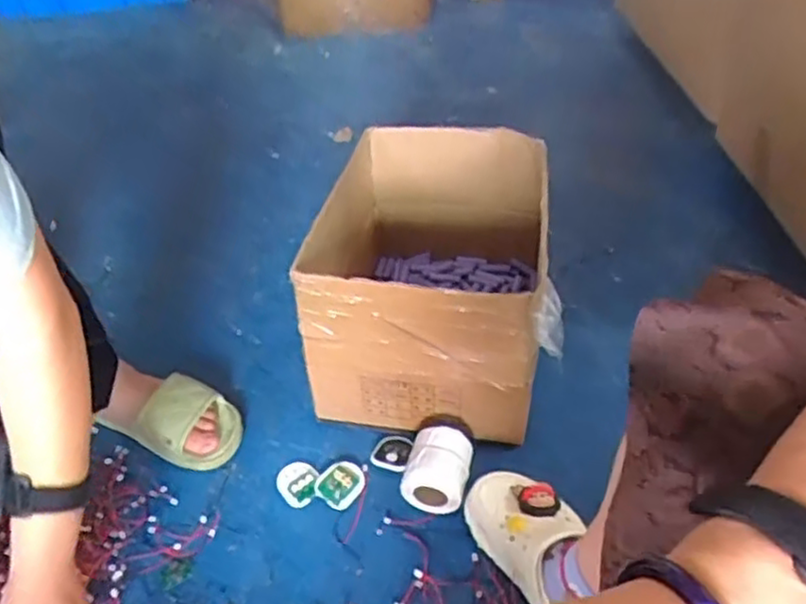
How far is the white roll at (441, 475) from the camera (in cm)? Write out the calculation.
Edges: (449, 426), (425, 512)
Physical size ≈ 10.6 cm
Size in pixels = √((449 − 425)² + (512 − 426)²) = 89 px
Focal length ≈ 700 px
Distance from the camera = focal length × physical size ÷ size in pixels = 700 × 10.6 ÷ 89 = 83.4 cm
